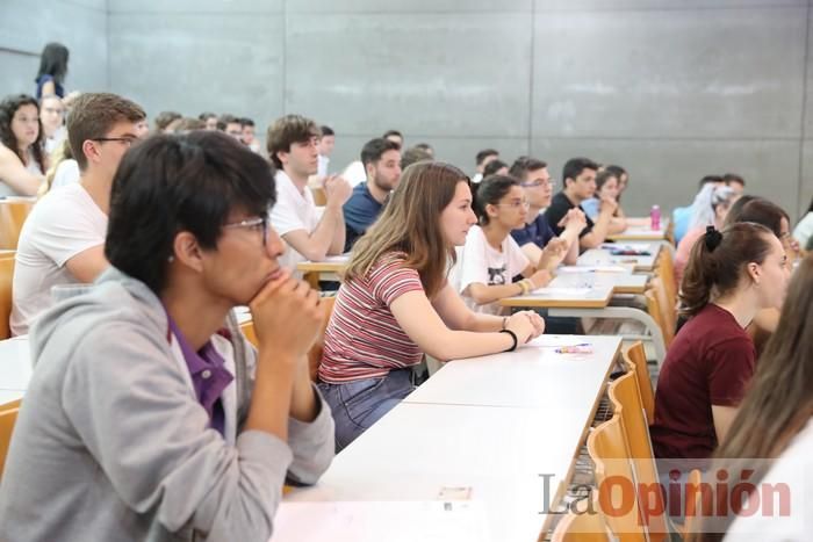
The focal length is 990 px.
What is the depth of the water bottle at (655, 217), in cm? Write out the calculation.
Endpoints: (655, 204), (655, 230)
Real size ~ 23.4 cm
Size in pixels = 230 - 204 = 26 px
Depth = focal length * real size / size in pixels = 990 * 23.4 / 26 = 891.0 cm
